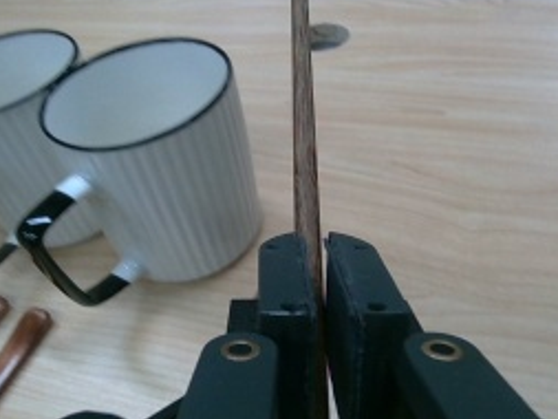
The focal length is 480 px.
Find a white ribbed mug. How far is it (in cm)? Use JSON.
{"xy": [142, 115], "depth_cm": 25.7}
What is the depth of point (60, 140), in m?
0.210
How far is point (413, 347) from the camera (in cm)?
7.0
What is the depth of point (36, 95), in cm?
21.7
